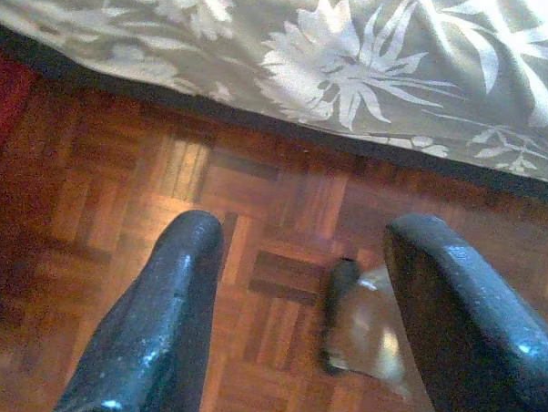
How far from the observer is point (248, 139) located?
2.257 ft

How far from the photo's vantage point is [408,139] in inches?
18.17

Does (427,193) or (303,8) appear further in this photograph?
(427,193)

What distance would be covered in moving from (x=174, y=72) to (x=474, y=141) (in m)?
0.371

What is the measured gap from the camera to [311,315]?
67.6 centimetres

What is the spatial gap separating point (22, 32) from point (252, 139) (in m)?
0.370

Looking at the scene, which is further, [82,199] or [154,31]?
[82,199]

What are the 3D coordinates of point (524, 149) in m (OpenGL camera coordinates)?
(0.283, 0.063, -0.411)

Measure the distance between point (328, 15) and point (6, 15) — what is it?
1.278 feet

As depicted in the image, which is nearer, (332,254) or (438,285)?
(438,285)

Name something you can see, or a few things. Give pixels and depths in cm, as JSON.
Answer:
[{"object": "floral bed skirt", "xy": [350, 65], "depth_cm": 34.8}]

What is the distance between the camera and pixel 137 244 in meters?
0.683

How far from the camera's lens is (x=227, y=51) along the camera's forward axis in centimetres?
37.6

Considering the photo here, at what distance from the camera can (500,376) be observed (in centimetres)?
5.7

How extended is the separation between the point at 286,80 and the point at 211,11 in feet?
0.344

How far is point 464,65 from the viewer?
0.999ft

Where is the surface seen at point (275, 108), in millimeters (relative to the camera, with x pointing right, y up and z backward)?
(0, 125, -475)

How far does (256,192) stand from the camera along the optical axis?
0.685 metres
